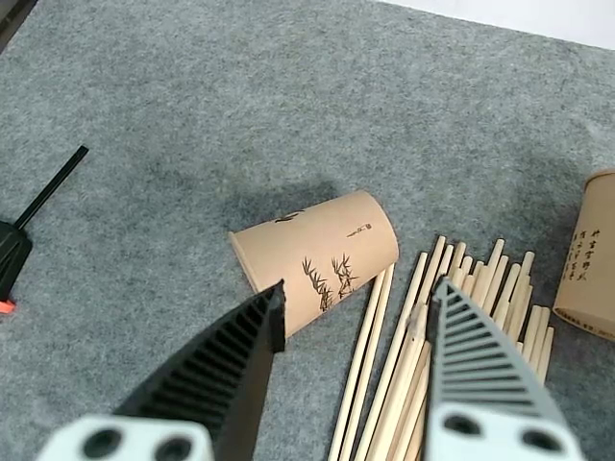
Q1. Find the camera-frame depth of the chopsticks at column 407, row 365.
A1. About 268 millimeters.

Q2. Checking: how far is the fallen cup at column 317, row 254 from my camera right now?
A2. About 241 millimeters.

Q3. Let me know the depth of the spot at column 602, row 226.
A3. About 247 millimeters.

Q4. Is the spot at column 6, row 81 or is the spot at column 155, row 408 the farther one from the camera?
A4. The spot at column 6, row 81.

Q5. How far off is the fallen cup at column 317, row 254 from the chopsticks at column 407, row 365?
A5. About 94 millimeters.

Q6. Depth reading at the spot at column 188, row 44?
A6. About 378 millimeters.

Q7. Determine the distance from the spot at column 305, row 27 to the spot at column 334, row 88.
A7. About 69 millimeters.

